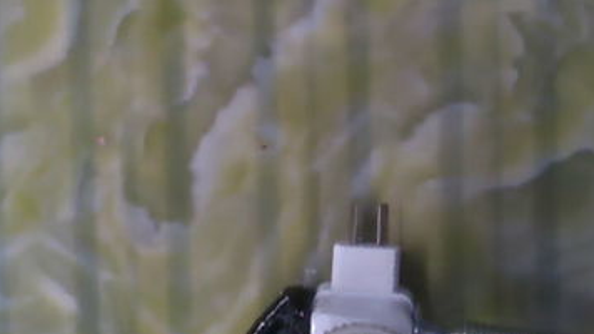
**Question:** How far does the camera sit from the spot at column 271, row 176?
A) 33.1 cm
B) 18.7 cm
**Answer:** A

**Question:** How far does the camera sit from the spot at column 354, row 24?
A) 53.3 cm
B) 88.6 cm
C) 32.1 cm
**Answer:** C

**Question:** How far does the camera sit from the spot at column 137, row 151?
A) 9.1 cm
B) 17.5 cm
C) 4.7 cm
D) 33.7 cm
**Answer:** D

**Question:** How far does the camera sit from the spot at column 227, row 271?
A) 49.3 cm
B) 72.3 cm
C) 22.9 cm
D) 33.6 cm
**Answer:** D

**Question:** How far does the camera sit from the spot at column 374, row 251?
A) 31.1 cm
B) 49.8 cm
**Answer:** A

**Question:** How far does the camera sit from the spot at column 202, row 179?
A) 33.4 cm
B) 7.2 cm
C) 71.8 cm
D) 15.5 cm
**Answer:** A

